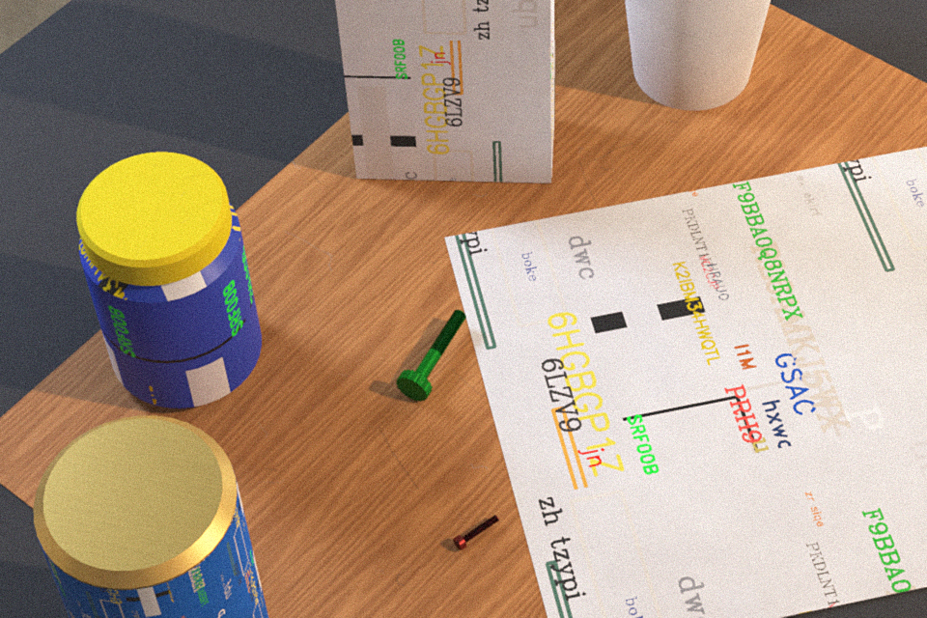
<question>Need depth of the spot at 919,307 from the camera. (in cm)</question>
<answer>About 83.0 centimeters</answer>
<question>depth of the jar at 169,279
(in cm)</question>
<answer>About 74.5 centimeters</answer>
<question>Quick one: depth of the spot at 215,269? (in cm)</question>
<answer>About 75.6 centimeters</answer>
